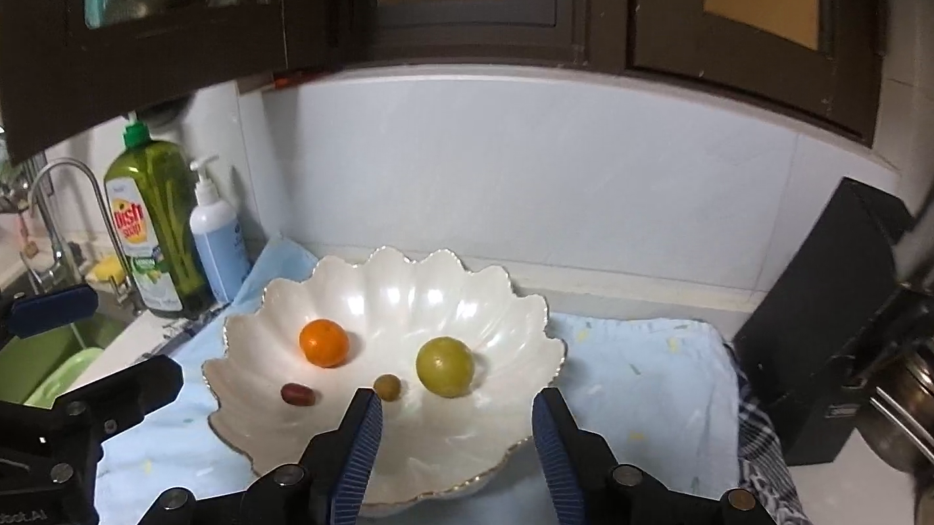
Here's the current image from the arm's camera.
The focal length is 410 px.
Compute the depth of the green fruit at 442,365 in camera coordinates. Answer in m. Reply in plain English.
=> From where the picture was taken, the green fruit at 442,365 is about 0.310 metres away.
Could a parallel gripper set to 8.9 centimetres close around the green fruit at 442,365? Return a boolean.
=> true
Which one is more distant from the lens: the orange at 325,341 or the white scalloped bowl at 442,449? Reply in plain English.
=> When the orange at 325,341 and the white scalloped bowl at 442,449 are compared by camera distance, the farther is the orange.
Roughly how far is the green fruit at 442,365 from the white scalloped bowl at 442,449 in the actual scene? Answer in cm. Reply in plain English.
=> The estimated distance from the white scalloped bowl at 442,449 to the green fruit at 442,365 is 6.5 centimetres.
